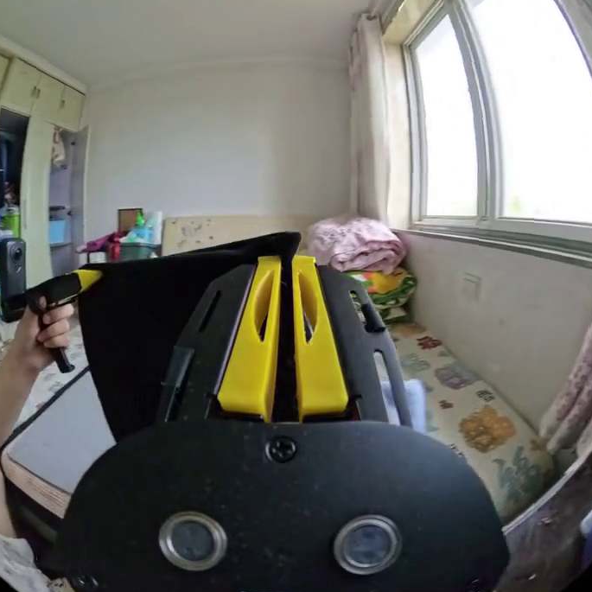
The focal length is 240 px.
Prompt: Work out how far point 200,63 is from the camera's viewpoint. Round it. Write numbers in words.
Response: Two hundred twenty-seven centimetres.

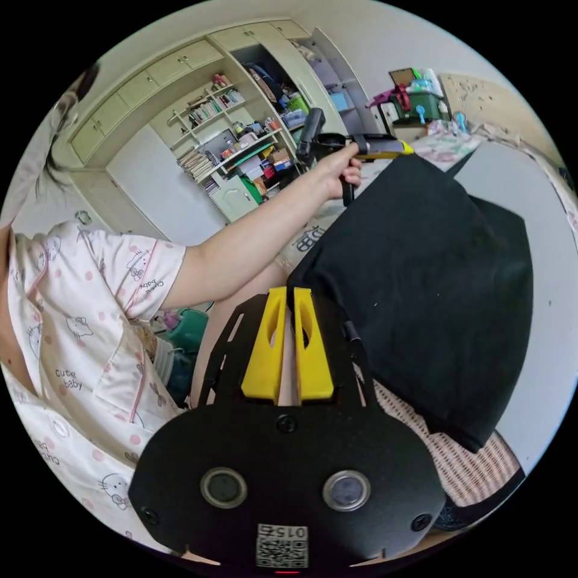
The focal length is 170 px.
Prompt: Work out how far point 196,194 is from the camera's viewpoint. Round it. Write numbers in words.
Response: Two hundred eighty-seven centimetres.

